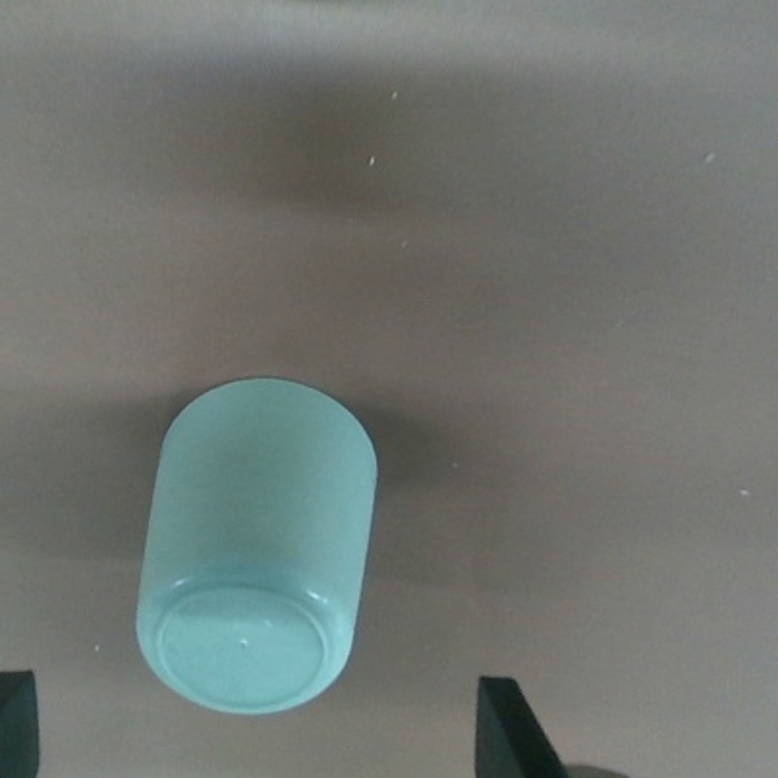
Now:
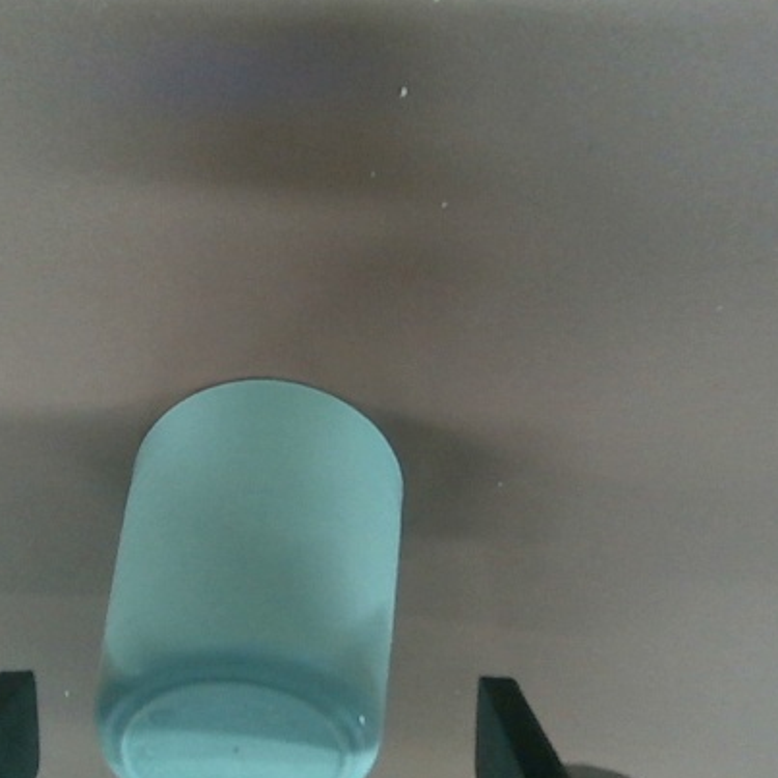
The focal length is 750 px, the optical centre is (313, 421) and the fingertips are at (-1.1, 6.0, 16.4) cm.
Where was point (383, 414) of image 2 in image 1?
[364, 407]
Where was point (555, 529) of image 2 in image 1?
[506, 503]
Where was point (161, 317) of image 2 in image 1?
[185, 328]
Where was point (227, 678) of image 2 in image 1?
[238, 584]
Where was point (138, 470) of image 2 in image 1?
[163, 450]
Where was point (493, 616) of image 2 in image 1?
[456, 577]
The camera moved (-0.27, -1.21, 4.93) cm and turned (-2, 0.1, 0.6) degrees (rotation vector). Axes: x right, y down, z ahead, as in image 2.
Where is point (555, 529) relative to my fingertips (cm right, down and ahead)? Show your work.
Match in image 1: (506, 503)
Lens distortion: small
Without the rotation = (506, 503) rotated by (2, -0.1, -0.6) degrees = (505, 475)
Disparity in y = 475 - 529 = -54 px
Pixels from centre = 475 - 421 = 54 px
Depth = (focal length * move down - pixels from centre * move ahead) / disparity = (750 * (-1.21) - 54 * 4.93) / (-54) = (-907.5 - 266.22) / (-54) = -1173.72 / (-54) = 21.7 cm
Right of the camera = (x - centre x) * depth / focal length = (555 - 313) * 21.7 / 750 = 7.0 cm
Down from the camera = (y - centre y) * depth / focal length = (529 - 421) * 21.7 / 750 = 3.1 cm
From the fingertips = (right, down, depth) - fingertips = (7.0, 3.1, 21.7) - (-1.1, 6.0, 16.4) = (8.1, -2.9, 5.3) cm
Between the fingers? no
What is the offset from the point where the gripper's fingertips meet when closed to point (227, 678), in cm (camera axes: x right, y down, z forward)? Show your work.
Match in image 1: (238, 584)
Lens distortion: small
Without the rotation = (238, 584) rotated by (2, -0.1, -0.6) degrees = (239, 558)
Disparity in y = 558 - 678 = -120 px
Pixels from centre = 558 - 421 = 137 px
Depth = (focal length * move down - pixels from centre * move ahead) / disparity = (750 * (-1.21) - 137 * 4.93) / (-120) = (-907.5 - 675.41) / (-120) = -1582.91 / (-120) = 13.2 cm
Right of the camera = (x - centre x) * depth / focal length = (227 - 313) * 13.2 / 750 = -1.5 cm
Down from the camera = (y - centre y) * depth / focal length = (678 - 421) * 13.2 / 750 = 4.5 cm
From the fingertips = (right, down, depth) - fingertips = (-1.5, 4.5, 13.2) - (-1.1, 6.0, 16.4) = (-0.4, -1.5, -3.2) cm
Between the fingers? maybe
